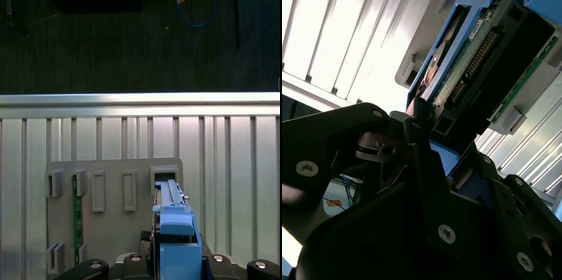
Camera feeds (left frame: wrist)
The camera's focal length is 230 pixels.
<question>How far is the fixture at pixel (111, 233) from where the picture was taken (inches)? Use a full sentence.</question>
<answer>In this image, the depth of the fixture at pixel (111, 233) is roughly 13.7 inches.</answer>
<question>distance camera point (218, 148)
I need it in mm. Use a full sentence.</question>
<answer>Relative to the camera, point (218, 148) sits at a depth of 346 millimetres.</answer>
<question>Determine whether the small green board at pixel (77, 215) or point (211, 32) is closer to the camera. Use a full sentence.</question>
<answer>Between the small green board at pixel (77, 215) and point (211, 32), the one that comes first in depth is the small green board at pixel (77, 215).</answer>
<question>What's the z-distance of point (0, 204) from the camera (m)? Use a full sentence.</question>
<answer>Point (0, 204) appears at a camera distance of 0.372 metres.</answer>
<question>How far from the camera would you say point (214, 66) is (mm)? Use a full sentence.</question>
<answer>The depth of point (214, 66) is 1135 millimetres.</answer>
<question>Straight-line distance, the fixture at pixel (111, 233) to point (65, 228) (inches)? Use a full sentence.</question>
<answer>The distance separating the fixture at pixel (111, 233) and point (65, 228) is roughly 2.8 inches.</answer>
